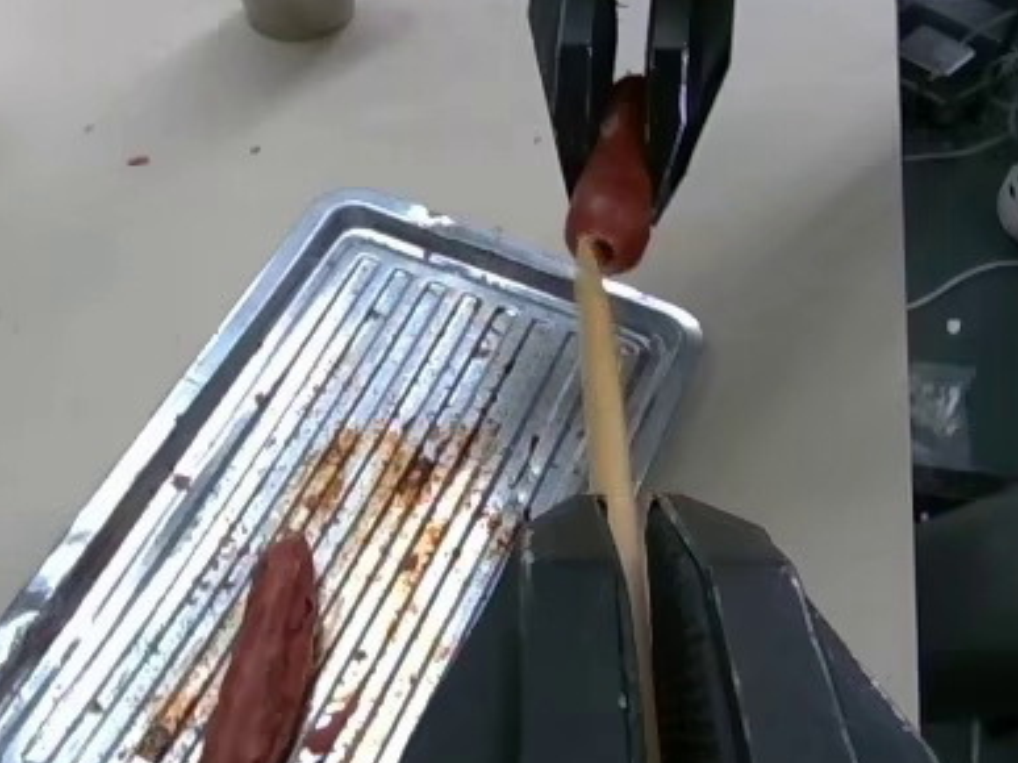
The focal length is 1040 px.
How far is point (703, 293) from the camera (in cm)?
35.3
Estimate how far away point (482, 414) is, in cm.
32.4
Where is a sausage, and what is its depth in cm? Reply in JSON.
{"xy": [272, 664], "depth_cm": 26.6}
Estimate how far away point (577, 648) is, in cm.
6.9
